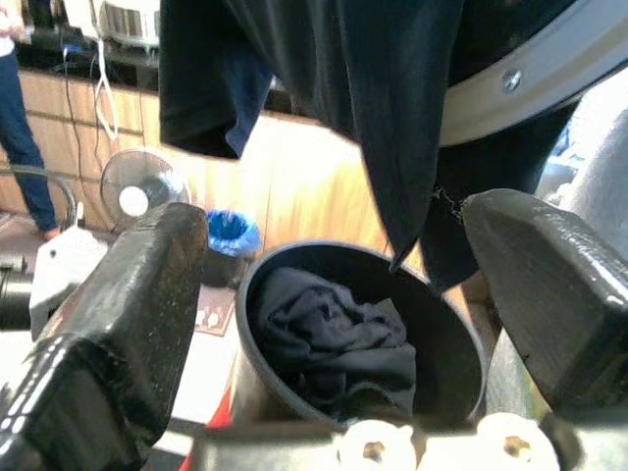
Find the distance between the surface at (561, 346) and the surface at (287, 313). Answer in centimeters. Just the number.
39.6

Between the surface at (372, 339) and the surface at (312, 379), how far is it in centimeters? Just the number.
8.6

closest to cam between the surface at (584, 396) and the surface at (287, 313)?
surface at (584, 396)

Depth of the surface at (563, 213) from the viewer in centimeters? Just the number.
7.4

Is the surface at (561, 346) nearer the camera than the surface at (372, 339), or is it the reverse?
surface at (561, 346)

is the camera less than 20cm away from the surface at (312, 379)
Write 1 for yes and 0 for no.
0

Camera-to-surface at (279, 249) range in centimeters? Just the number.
49.1

